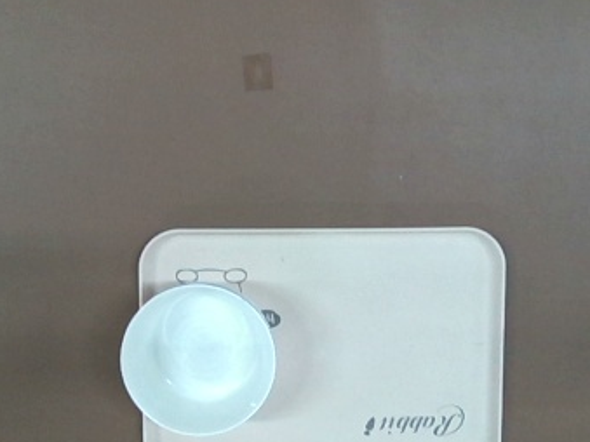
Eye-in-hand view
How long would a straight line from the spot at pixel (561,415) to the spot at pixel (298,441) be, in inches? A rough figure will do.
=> 9 inches
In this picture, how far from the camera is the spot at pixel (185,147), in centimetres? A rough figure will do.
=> 56 centimetres
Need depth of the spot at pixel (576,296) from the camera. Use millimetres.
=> 583 millimetres
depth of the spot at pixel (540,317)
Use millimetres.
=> 584 millimetres
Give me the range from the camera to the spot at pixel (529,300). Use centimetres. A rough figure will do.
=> 58 centimetres
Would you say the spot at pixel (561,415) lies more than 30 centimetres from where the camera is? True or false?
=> true
